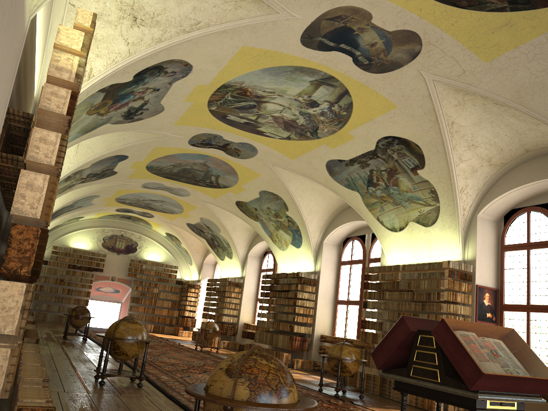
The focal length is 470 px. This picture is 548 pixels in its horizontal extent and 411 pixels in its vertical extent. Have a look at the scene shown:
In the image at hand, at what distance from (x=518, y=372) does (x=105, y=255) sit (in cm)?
3048

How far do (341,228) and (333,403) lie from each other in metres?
9.42

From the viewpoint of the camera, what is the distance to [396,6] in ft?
28.2

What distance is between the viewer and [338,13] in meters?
8.89

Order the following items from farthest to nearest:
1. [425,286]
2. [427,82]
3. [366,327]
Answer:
[366,327], [425,286], [427,82]

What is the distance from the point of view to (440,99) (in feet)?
35.8

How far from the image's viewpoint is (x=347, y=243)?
20.1 meters

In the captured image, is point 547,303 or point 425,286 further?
point 425,286

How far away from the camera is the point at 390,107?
11.8 m

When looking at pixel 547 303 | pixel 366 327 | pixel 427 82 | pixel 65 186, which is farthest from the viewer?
pixel 65 186

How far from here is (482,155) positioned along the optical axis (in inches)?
483

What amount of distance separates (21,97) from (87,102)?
3.58 metres

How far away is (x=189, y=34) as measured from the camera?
891 centimetres

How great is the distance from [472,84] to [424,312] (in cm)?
697

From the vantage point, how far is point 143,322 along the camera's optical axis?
110 ft

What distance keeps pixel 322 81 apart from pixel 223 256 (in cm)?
1885

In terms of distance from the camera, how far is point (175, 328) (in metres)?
33.0

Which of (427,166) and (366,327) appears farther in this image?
(366,327)

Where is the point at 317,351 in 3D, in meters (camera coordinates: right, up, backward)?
(1.75, -5.56, -19.26)

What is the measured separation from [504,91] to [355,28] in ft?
11.3

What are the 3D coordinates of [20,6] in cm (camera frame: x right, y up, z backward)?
(-204, 168, -382)

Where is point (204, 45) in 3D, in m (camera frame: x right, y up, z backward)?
(-1.39, 3.41, -9.55)
